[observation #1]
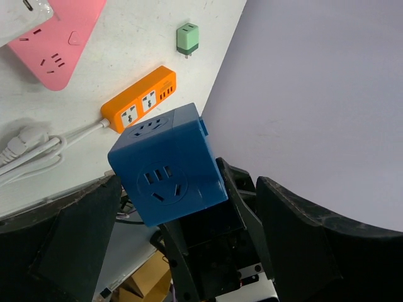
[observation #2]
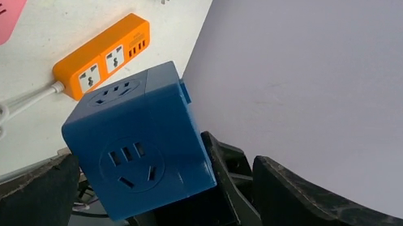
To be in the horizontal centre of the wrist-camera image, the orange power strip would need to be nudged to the right.
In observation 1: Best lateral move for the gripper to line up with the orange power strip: left.
